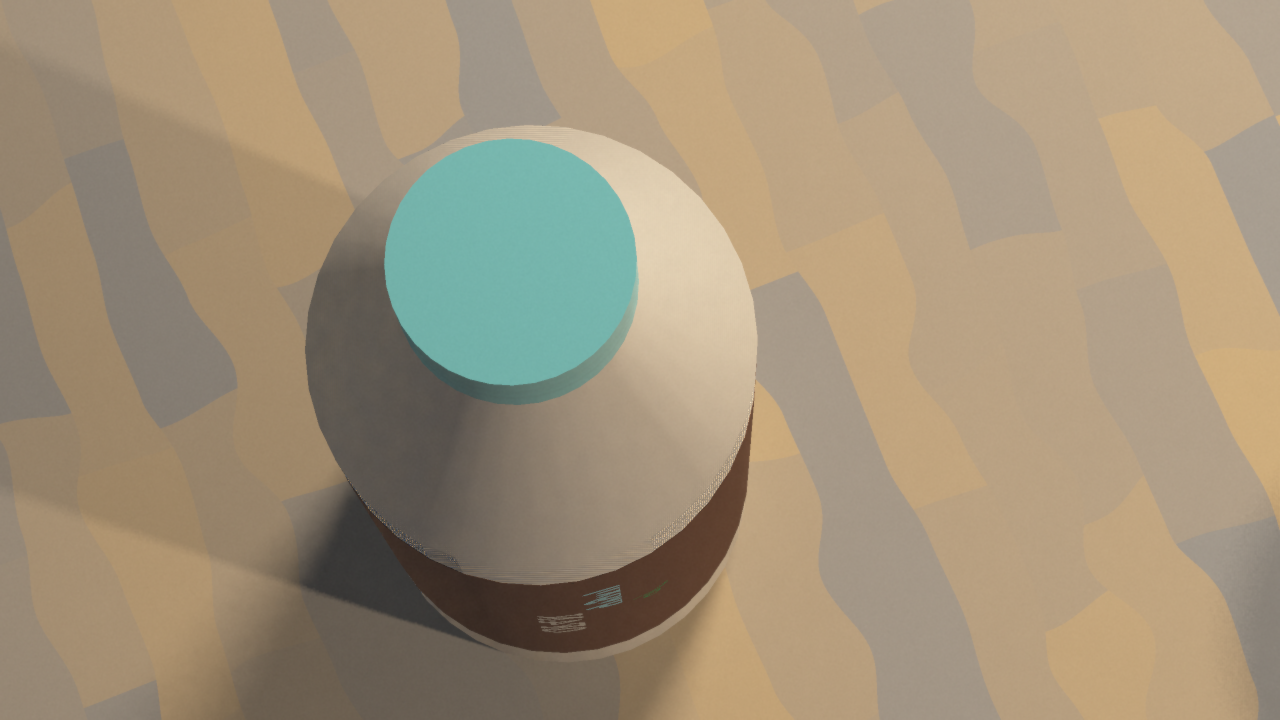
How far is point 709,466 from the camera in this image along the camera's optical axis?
0.457 meters

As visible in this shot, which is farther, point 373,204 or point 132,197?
point 132,197

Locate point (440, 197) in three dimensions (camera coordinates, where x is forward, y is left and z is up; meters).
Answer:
(0.415, 0.024, 0.019)

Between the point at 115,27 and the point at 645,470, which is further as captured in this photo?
the point at 115,27

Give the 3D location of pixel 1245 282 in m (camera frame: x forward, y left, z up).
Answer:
(0.581, -0.101, 0.013)

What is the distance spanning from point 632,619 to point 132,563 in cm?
9.3

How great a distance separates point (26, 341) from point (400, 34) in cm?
8.1

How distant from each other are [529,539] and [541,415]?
0.086ft

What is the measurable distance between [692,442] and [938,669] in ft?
0.430

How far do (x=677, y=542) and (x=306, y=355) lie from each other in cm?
5.9

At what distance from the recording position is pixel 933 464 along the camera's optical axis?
1.889 feet

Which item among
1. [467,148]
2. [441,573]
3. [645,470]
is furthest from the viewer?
[441,573]

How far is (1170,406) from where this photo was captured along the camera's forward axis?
0.577 meters

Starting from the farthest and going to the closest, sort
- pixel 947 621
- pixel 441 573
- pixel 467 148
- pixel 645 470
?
pixel 947 621 > pixel 441 573 > pixel 645 470 > pixel 467 148

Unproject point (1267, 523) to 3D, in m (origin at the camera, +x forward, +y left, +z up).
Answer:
(0.573, -0.103, -0.027)

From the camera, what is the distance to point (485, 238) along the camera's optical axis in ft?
1.358

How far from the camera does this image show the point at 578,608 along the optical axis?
0.502 metres

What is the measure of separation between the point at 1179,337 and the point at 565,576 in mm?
153

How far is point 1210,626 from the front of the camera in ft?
1.870

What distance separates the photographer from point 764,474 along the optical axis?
576 millimetres

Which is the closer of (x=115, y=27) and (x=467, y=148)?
(x=467, y=148)

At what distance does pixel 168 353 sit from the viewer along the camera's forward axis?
58.2cm

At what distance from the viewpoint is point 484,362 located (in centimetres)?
41.1
